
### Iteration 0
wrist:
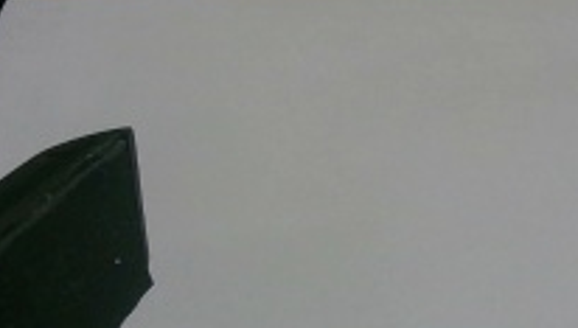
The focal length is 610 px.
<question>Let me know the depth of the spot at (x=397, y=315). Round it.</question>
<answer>8 inches.</answer>
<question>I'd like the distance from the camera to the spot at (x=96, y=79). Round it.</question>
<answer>13 inches.</answer>
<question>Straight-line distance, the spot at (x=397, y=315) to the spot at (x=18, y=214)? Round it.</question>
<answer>6 inches.</answer>
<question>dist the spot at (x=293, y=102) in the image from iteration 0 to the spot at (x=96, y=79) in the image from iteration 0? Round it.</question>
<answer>4 inches.</answer>

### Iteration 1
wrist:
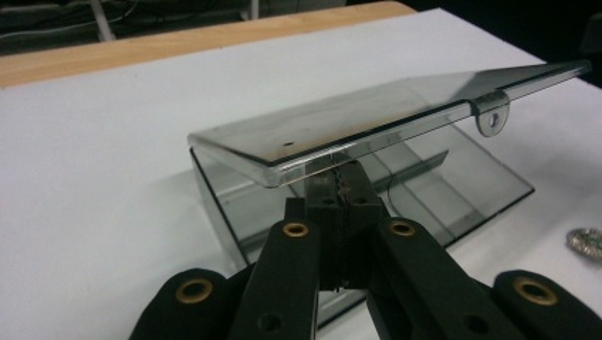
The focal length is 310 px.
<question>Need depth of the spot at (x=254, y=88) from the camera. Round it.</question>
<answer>12 inches.</answer>

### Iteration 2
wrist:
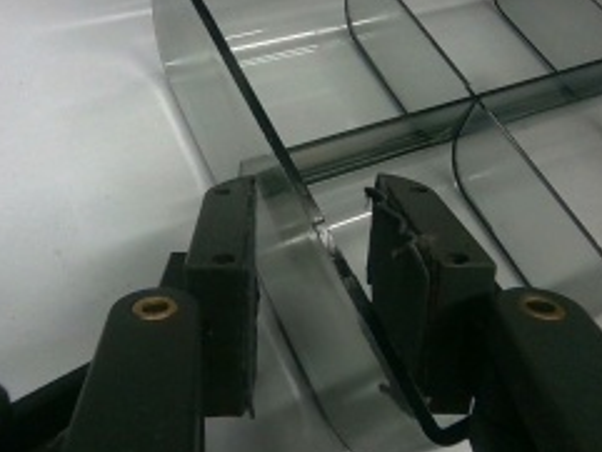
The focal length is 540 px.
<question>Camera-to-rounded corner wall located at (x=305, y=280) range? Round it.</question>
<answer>3 inches.</answer>
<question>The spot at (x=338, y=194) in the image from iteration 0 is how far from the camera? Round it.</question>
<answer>10 inches.</answer>

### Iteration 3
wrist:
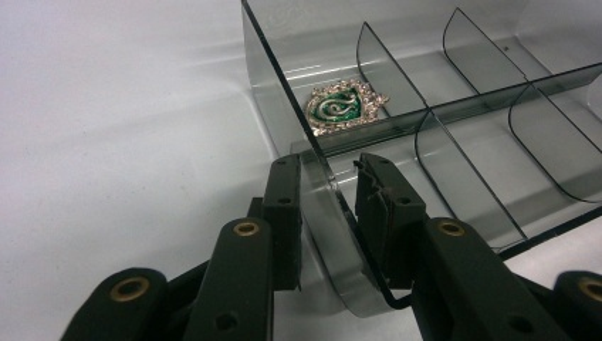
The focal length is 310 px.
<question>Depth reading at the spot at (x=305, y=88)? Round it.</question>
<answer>6 inches.</answer>
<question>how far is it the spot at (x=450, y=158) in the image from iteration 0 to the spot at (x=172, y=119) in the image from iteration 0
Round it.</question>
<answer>5 inches.</answer>
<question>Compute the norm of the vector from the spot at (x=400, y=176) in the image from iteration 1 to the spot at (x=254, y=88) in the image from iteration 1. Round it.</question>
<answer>6 inches.</answer>
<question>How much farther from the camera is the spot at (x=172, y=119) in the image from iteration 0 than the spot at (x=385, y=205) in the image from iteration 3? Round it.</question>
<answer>9 inches.</answer>
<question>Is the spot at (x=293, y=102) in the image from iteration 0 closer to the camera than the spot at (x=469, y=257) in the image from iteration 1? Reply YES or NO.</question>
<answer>NO.</answer>
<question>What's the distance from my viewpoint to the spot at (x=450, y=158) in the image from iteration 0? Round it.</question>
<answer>11 inches.</answer>
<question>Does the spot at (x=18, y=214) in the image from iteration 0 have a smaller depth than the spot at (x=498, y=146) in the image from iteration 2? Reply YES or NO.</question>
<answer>YES.</answer>
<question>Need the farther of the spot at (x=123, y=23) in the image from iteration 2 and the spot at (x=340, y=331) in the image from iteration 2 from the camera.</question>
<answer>The spot at (x=123, y=23) in the image from iteration 2.</answer>
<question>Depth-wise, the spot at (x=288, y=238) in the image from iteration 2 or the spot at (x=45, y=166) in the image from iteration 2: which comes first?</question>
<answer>The spot at (x=288, y=238) in the image from iteration 2.</answer>
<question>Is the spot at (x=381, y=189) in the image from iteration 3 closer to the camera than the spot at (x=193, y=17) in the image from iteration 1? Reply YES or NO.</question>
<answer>YES.</answer>
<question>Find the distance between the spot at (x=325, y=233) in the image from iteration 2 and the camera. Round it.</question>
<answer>3 inches.</answer>
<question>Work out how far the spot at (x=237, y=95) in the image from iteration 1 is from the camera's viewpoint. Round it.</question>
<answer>12 inches.</answer>
